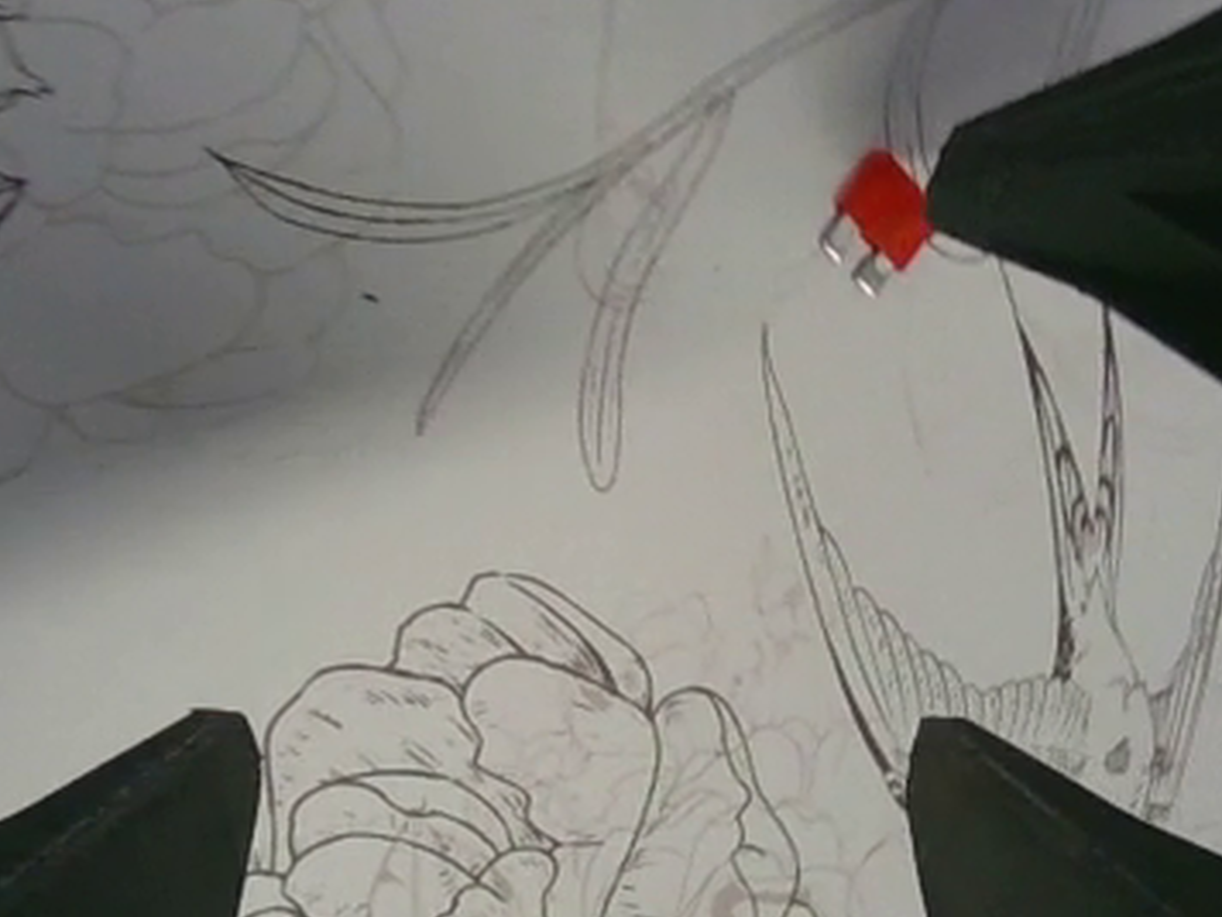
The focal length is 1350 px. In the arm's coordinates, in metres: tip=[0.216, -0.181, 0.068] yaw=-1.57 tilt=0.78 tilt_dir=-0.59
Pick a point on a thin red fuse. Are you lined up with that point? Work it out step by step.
Thin red fuse: pixel (877, 231)
Going straight down, the gripper lands at: (346, 604)
Error right in the picture ≈ 0.097 m
Error up in the picture ≈ 0.054 m
Picture right, in the arm's axes = (cos(yaw), sin(yaw)) = (cos(-1.57), sin(-1.57)) = (0.001, -1.000)
Picture up, in the arm's axes = (-sin(yaw), cos(yaw)) = (1.000, 0.001)
Move = error right × picture right + error up × picture up = 0.097 × (0.001, -1.000) + 0.054 × (1.000, 0.001) = (0.054, -0.097) m
New position = tip + move = (0.216, -0.181) + (0.054, -0.097) = (0.270, -0.278) m
Length of the move = √(0.054² + (-0.097)²) = 0.111 m
Lined up (within 0.02 m)? 0.111 ≥ 0.02, so no
